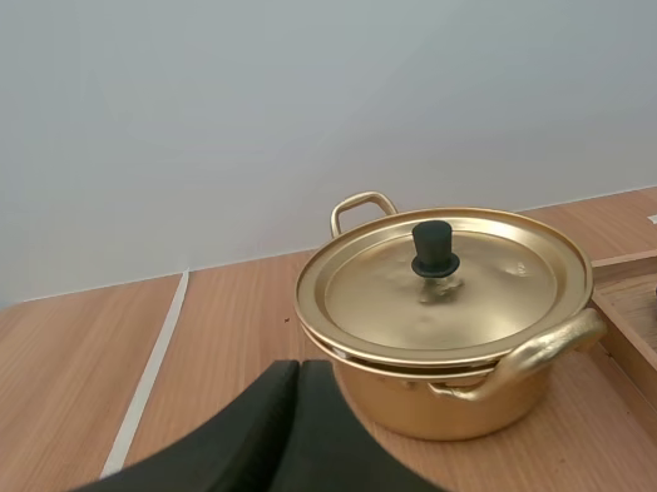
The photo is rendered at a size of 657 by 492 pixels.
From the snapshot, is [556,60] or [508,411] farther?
[556,60]

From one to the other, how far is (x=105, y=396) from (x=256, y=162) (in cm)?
23.2

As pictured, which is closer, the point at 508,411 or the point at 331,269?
the point at 508,411

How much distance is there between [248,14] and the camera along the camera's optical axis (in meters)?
0.396

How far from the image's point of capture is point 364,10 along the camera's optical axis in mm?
398

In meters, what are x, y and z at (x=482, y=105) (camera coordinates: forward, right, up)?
(0.442, 0.140, 0.128)

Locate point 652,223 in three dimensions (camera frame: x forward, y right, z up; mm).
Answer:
(424, 291, 20)

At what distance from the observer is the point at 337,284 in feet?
0.994

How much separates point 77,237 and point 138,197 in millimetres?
78

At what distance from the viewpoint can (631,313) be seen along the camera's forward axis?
1.030 feet

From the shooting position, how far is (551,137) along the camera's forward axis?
1.503 ft

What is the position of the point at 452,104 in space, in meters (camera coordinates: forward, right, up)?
(0.440, 0.112, 0.128)

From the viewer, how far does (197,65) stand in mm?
413

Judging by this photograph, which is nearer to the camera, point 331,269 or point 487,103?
point 331,269

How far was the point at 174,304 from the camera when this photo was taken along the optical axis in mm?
454

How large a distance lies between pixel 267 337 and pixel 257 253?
137mm

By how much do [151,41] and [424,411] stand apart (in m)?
0.351

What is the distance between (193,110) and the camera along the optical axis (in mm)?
432

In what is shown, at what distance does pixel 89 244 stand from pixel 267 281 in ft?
0.602

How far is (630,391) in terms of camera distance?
270 mm

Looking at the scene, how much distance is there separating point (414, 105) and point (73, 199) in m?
0.327

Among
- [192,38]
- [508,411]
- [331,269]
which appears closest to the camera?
[508,411]

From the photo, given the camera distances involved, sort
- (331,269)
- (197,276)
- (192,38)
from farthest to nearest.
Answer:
(197,276) > (192,38) > (331,269)
